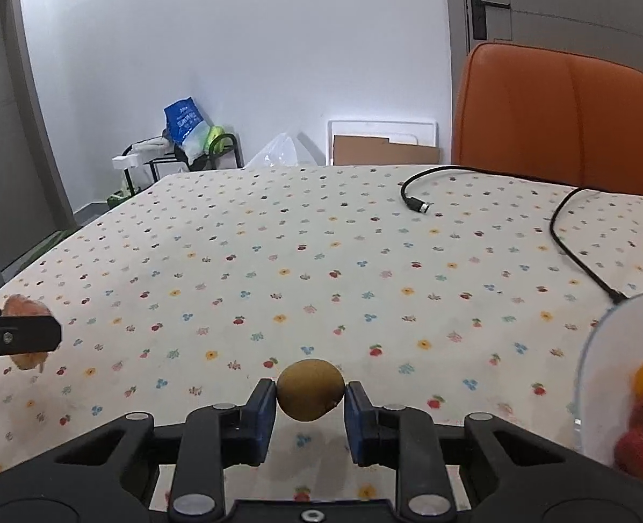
Query: Between the dotted tablecloth located at <301, 260> and point <242, 401>, how far is it? Give it in millimeters.
Result: My estimate is 132 millimeters.
Query: the brown kiwi located at <310, 389> further from lens than the white fruit bowl located at <624, 326>
Return a boolean.
Result: false
Query: Would you say the dotted tablecloth located at <301, 260> or point <242, 401> is farther from the camera?
Result: The dotted tablecloth located at <301, 260> is farther.
Query: Looking from the camera, how much further away is point <101, 118> than point <129, 455>? Give it in millimeters.
Result: Point <101, 118> is farther by 2028 millimeters.
Query: So how far away from us is point <42, 262> in this picture? Give it in millimeters.
Result: The depth is 360 millimeters.
